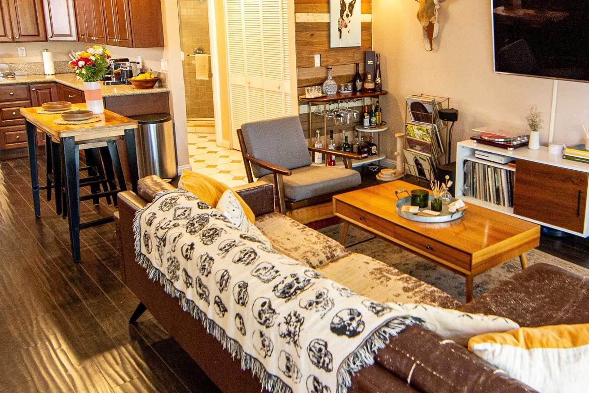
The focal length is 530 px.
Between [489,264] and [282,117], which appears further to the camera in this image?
[282,117]

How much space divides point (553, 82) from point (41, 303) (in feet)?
12.4

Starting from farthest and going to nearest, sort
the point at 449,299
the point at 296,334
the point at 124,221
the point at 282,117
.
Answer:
the point at 282,117
the point at 124,221
the point at 449,299
the point at 296,334

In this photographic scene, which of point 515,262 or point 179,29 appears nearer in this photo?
point 515,262

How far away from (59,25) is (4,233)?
320 centimetres

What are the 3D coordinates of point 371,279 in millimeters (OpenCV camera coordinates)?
(382, 374, 2486)

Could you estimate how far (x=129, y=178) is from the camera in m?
4.51

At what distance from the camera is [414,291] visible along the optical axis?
2.37 metres

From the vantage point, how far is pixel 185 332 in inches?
94.4

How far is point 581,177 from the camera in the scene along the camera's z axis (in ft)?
11.1

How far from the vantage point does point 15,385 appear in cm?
268

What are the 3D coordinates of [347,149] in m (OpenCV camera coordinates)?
(0.60, -0.52, 5.50)

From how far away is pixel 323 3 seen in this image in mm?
5065

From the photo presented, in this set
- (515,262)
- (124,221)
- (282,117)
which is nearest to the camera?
(124,221)

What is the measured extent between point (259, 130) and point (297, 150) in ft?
1.16

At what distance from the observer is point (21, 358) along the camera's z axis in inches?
112

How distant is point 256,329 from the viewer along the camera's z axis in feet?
5.80

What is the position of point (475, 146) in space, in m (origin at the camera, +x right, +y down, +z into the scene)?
(1.53, -0.42, 4.19)

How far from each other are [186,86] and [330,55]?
3376 mm

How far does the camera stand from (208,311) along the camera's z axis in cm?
205

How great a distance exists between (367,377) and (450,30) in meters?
3.99

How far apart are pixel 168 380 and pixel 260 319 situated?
105cm

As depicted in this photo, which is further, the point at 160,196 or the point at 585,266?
the point at 585,266
